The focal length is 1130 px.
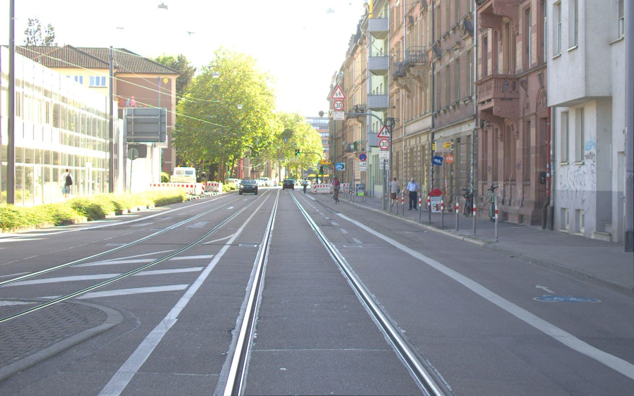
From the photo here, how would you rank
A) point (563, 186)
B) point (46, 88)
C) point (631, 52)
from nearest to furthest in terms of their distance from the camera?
1. point (631, 52)
2. point (563, 186)
3. point (46, 88)

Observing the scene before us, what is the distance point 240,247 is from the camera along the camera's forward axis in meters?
23.6

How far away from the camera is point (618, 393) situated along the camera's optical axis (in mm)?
8188

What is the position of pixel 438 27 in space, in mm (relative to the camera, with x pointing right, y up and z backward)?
(6623, 8863, -60647)

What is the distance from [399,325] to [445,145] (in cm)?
4381

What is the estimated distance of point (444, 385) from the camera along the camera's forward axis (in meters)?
8.20

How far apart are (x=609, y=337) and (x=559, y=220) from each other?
2163 cm

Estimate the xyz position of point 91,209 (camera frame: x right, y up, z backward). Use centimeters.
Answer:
(-811, -54, -4117)

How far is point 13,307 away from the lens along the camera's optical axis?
41.7ft

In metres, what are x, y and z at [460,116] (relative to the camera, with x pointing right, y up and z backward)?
(6.78, 3.60, -52.73)

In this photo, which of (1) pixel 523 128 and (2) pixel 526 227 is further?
(1) pixel 523 128

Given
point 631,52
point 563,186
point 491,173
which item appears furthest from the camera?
point 491,173

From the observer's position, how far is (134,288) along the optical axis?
14856mm

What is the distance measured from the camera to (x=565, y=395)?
26.4ft

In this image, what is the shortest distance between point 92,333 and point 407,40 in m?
66.6

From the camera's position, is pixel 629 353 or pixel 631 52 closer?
pixel 629 353

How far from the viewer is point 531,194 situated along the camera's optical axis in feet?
121

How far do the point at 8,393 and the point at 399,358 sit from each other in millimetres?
3323

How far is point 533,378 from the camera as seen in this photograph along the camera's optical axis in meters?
8.74

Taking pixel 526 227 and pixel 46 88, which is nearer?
pixel 526 227

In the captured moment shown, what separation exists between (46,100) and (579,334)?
46879 mm

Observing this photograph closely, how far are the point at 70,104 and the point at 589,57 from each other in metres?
39.8

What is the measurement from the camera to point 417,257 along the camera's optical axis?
2163 cm
